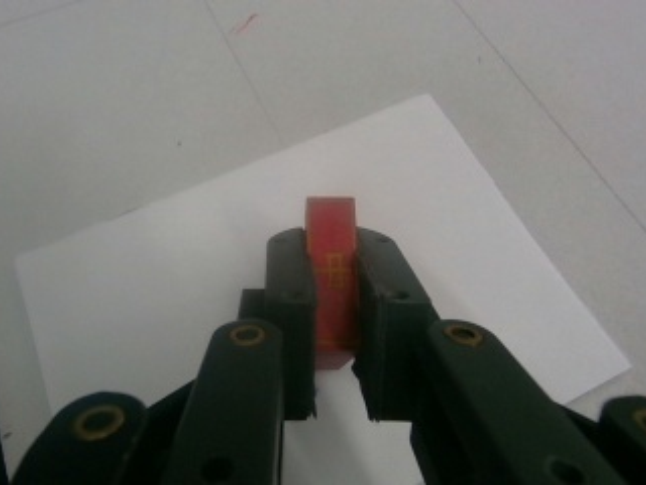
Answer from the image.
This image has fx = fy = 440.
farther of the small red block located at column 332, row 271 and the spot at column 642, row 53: spot at column 642, row 53
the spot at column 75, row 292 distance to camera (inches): 4.9
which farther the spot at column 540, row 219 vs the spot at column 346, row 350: spot at column 540, row 219
